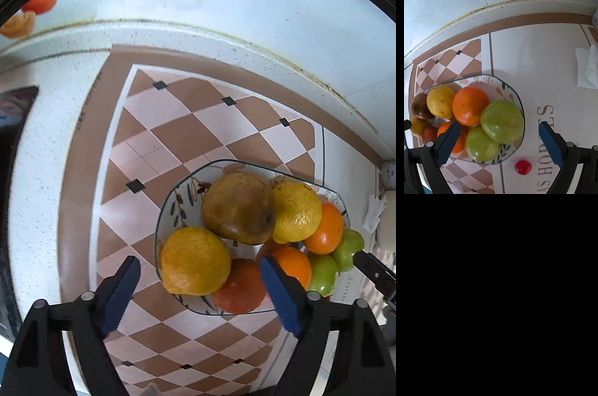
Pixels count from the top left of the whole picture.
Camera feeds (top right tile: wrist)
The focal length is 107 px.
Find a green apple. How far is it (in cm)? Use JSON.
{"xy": [503, 121], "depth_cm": 11.7}
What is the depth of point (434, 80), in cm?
25.0
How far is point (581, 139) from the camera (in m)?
0.14
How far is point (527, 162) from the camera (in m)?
0.15
